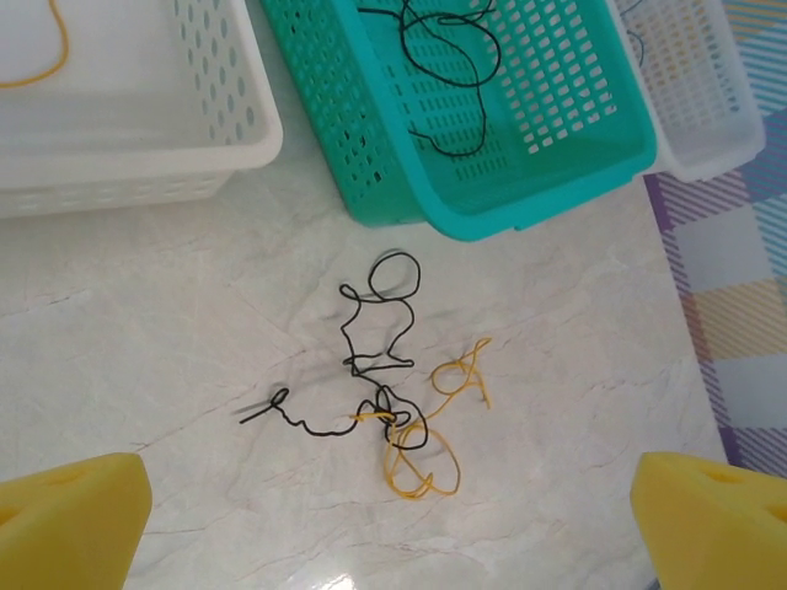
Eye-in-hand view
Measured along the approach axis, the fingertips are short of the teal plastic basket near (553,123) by 14.2 in.
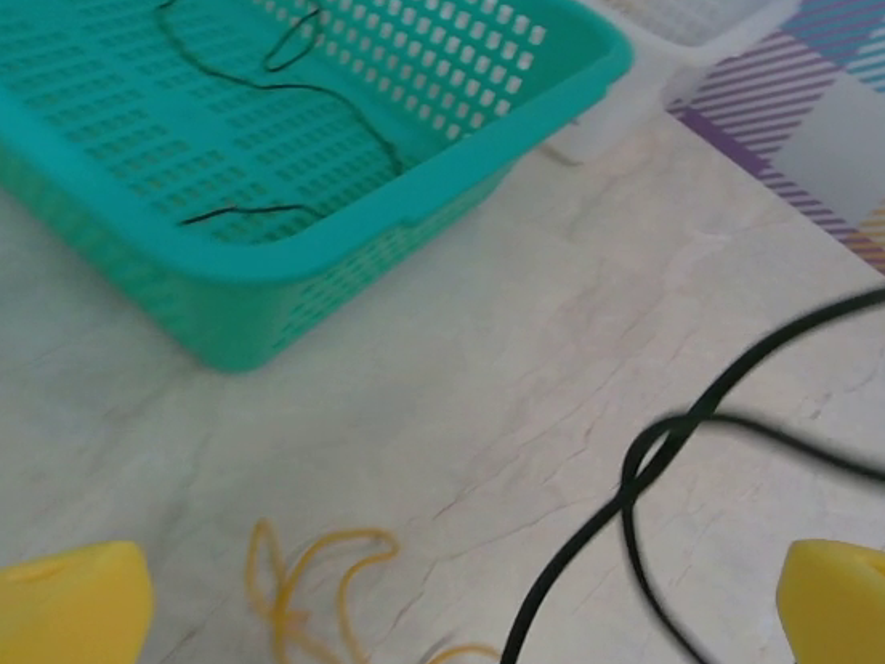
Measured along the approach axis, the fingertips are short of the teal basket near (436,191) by 4.8 in.
